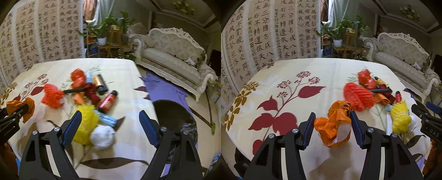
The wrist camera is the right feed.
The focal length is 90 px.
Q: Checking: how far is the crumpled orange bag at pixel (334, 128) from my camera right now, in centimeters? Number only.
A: 9.4
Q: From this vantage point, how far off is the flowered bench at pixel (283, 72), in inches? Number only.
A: 13.2
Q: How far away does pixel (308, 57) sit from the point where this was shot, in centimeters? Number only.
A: 107.7
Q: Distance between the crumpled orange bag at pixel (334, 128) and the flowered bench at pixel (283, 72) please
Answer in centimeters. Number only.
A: 36.2
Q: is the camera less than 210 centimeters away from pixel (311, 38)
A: yes
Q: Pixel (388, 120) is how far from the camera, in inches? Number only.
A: 6.5
